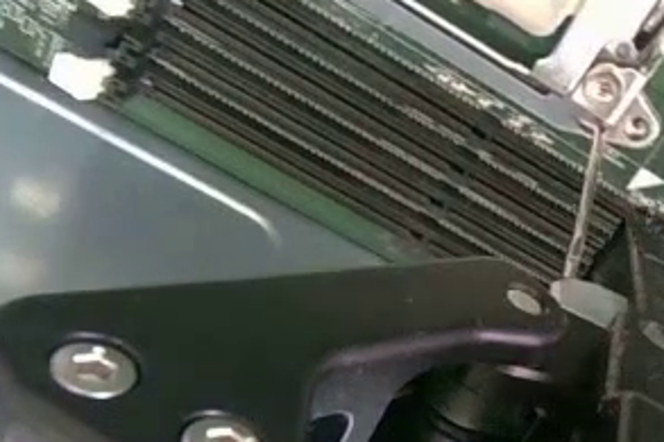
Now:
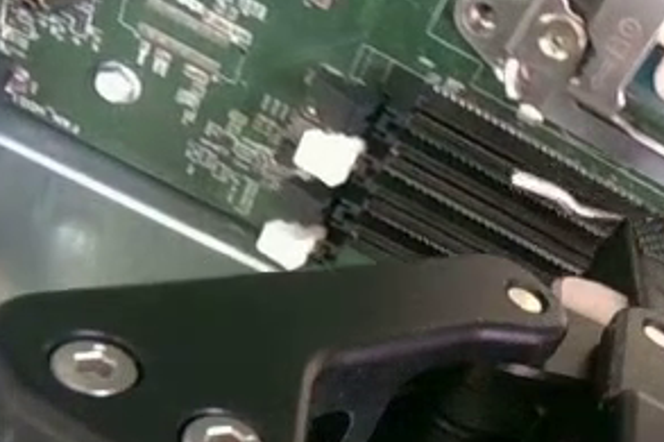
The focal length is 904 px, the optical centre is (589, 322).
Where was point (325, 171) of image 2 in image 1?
[102, 1]
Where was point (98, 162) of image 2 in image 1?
out of view
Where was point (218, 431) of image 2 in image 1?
on the gripper
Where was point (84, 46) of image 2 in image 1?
out of view
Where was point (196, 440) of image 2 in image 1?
on the gripper
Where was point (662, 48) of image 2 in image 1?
out of view
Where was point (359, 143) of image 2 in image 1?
out of view
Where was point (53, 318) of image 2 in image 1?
on the gripper
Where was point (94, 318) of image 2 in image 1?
on the gripper
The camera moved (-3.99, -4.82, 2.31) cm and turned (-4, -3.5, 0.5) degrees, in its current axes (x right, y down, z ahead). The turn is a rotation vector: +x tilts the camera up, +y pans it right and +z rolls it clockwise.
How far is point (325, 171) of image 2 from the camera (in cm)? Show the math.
Match in image 1: (102, 1)
Lens distortion: small
Without the rotation = (102, 1) rotated by (4, 3.5, -0.5) degrees = (156, -57)
Shift in y = -57 - 171 = -228 px
Pixels from centre = -57 - 322 = -379 px
Depth = (focal length * move down - pixels from centre * move ahead) / shift = (904 * (-4.82) - (-379) * 2.31) / (-228) = (-4357.28 - (-875.49)) / (-228) = -3481.79 / (-228) = 15.3 cm
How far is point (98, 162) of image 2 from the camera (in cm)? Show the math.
Match in image 1: out of view, so can't triangulate
Depth: about 17.2 cm
